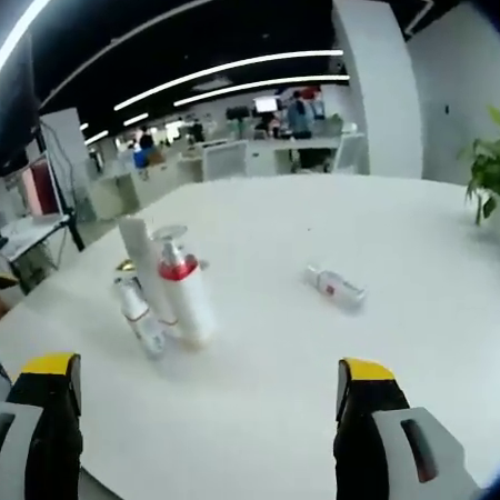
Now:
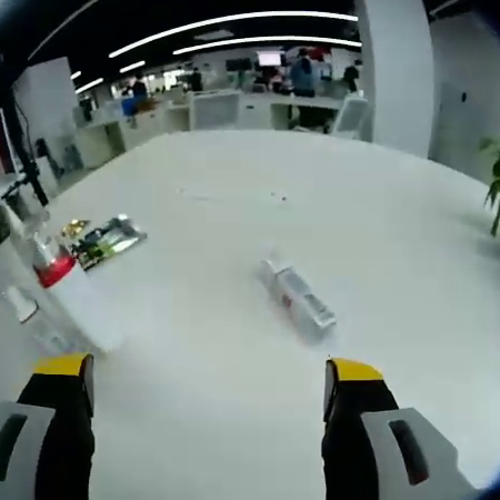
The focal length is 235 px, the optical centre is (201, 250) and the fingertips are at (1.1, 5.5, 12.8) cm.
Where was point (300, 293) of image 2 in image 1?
[340, 282]
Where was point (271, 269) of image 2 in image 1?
[314, 272]
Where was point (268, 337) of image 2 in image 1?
[321, 315]
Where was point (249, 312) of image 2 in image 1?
[304, 302]
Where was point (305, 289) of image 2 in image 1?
[342, 280]
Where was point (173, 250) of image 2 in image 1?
[234, 270]
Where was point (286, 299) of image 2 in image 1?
[329, 288]
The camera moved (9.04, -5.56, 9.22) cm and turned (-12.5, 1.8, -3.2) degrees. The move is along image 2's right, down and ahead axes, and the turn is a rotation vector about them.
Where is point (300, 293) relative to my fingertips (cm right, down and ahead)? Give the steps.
Same point in image 1: (340, 282)
Lens distortion: significant, but it mostly cancels in the depth
With the camera's turn undone = (340, 282) rotated by (12.5, -1.8, 3.2) degrees = (328, 238)
Shift in y = 238 - 293 = -55 px
Pixels from centre = 238 - 250 = -12 px
Depth = (focal length * move down - pixels from centre * move ahead) / shift = (235 * (-5.56) - (-12) * 9.22) / (-55) = (-1306.6 - (-110.64)) / (-55) = -1195.96 / (-55) = 21.7 cm
Right of the camera ~ 9.9 cm
Down from the camera ~ 4.4 cm
From the fingertips = (right, down, depth) - fingertips = (9.9, 4.4, 21.7) - (1.1, 5.5, 12.8) = (8.8, -1.1, 8.9) cm
If I closed now, would that point be between the fingertips? no
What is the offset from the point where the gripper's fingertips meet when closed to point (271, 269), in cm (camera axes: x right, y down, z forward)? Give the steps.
Same point in image 1: (314, 272)
Lens distortion: significant, but it mostly cancels in the depth
With the camera's turn undone = (314, 272) rotated by (12.5, -1.8, 3.2) degrees = (305, 227)
Shift in y = 227 - 269 = -42 px
Pixels from centre = 227 - 250 = -23 px
Depth = (focal length * move down - pixels from centre * move ahead) / shift = (235 * (-5.56) - (-23) * 9.22) / (-42) = (-1306.6 - (-212.06)) / (-42) = -1094.54 / (-42) = 26.1 cm
Right of the camera ~ 8.1 cm
Down from the camera ~ 2.2 cm
From the fingertips = (right, down, depth) - fingertips = (8.1, 2.2, 26.1) - (1.1, 5.5, 12.8) = (7.0, -3.3, 13.3) cm
If I closed now, would that point be between the fingertips? no
